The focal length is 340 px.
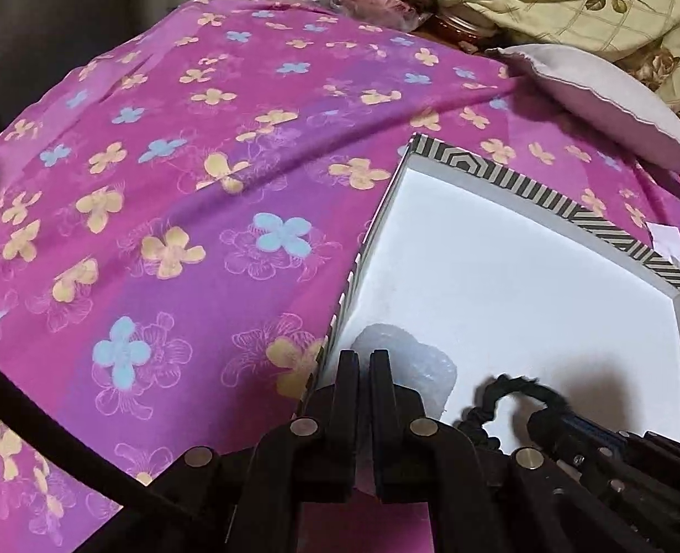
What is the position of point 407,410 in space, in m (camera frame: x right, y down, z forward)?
(0.018, 0.037, 0.088)

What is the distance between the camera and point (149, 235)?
19.4 cm

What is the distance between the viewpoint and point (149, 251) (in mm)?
193

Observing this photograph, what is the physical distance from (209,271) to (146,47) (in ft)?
1.42

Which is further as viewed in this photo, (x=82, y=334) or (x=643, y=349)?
(x=643, y=349)

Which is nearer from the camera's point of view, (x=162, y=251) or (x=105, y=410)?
(x=105, y=410)

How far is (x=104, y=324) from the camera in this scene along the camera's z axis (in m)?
0.17

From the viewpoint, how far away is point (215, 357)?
170 mm

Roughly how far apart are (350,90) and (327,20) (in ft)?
0.98

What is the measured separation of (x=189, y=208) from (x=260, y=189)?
0.05 m

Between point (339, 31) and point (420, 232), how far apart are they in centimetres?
43.3

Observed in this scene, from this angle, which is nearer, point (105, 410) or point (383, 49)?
point (105, 410)

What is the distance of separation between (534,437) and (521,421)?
0.03 metres

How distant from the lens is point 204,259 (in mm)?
199

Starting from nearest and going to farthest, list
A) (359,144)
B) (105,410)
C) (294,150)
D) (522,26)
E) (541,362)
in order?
(105,410) → (541,362) → (294,150) → (359,144) → (522,26)

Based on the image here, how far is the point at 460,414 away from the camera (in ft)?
0.54

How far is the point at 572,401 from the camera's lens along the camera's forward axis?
171 millimetres

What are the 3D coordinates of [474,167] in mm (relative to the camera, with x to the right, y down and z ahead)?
(103, -85, 238)

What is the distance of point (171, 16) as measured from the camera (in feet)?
1.34

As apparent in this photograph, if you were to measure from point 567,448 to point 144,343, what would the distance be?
223mm

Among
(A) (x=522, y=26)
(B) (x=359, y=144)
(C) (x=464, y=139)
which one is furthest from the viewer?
(A) (x=522, y=26)

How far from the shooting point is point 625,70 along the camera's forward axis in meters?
0.52

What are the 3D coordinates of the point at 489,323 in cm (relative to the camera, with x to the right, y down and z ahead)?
(9.3, 3.0, 19.7)
